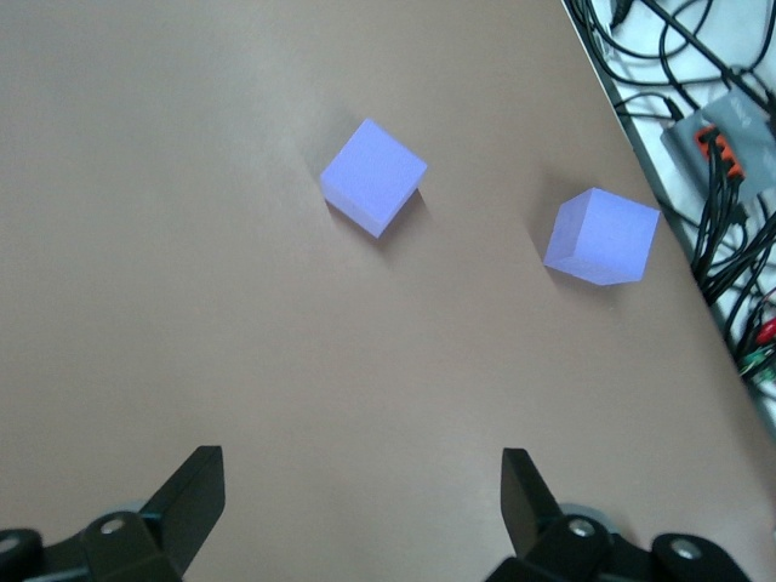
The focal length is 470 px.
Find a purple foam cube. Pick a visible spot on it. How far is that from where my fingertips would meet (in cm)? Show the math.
Where the fingertips would meet: pixel (362, 473), depth ≈ 16.4 cm
Purple foam cube: pixel (604, 230), depth ≈ 37.5 cm
Forward = object depth - fingertip depth = 37.5 - 16.4 = 21.1 cm
Right of the fingertips ≈ 18.1 cm
Down from the fingertips ≈ -11.4 cm
Distance = sqrt(forward^2 + right^2 + down^2) = sqrt(21.1^2 + 18.1^2 + (-11.4)^2) = 30.0 cm
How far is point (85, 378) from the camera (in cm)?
39.2
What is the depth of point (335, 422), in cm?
41.0
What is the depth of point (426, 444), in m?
0.417
